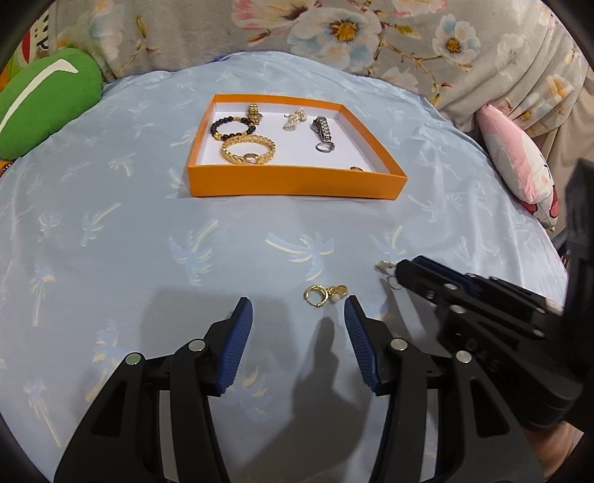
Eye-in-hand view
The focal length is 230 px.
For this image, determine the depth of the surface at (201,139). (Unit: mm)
Looks like 204 millimeters.

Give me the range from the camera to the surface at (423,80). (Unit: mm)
Somewhere near 453 millimeters.

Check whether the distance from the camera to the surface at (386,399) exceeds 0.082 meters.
yes

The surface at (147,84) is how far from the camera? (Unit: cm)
The camera is 31.8 centimeters from the surface at (147,84).

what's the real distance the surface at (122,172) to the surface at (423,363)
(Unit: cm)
That's roughly 28.4 centimeters.

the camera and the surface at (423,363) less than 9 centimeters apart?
yes

